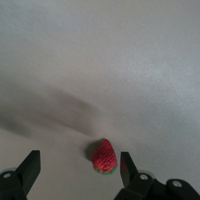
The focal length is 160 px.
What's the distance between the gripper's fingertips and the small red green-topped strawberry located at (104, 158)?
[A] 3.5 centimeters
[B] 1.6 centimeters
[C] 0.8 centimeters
A
